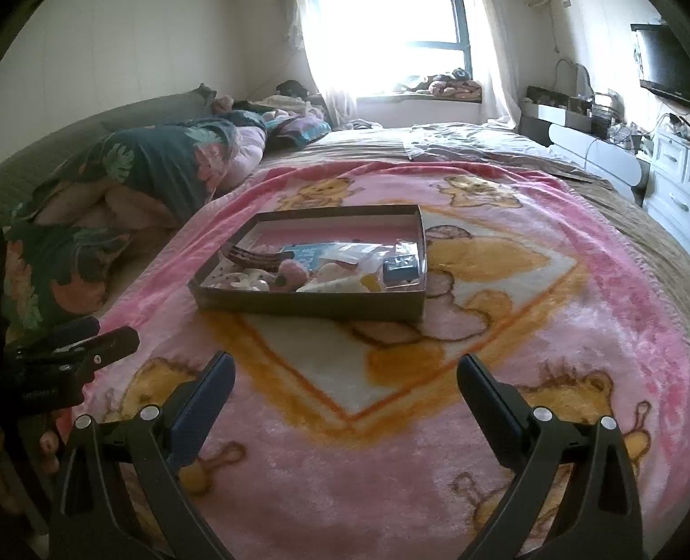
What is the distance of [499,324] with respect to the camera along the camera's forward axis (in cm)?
25.3

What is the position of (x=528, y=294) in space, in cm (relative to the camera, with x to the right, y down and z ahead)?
(22.1, 1.7, 27.9)

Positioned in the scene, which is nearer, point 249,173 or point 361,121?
point 249,173

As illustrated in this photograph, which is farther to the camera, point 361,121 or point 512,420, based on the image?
point 361,121

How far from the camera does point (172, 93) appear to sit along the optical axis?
1425mm

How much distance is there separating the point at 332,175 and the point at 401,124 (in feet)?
7.36

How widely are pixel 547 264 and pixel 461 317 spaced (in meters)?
0.18

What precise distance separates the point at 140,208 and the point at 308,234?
453 millimetres

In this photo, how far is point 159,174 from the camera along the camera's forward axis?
47.9 cm

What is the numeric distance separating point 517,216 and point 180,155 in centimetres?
74.0

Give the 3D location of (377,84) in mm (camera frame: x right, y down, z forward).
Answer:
(353, -2120, 2417)

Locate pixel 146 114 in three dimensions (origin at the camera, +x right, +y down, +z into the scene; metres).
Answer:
(-1.261, -1.050, 1.156)

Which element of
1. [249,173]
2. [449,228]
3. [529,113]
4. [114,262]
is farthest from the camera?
[529,113]

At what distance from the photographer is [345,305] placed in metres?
0.28

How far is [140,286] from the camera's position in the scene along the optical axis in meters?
0.42

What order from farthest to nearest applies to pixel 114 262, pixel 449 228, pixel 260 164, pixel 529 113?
pixel 529 113 → pixel 260 164 → pixel 114 262 → pixel 449 228

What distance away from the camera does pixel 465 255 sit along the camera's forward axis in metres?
0.36

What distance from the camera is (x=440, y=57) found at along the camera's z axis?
2214mm

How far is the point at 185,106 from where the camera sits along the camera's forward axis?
144.4 cm

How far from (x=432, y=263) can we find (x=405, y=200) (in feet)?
0.74

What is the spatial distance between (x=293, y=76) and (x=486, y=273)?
9.538ft

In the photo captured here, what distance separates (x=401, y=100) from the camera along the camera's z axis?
2.31m

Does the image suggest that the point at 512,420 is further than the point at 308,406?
No
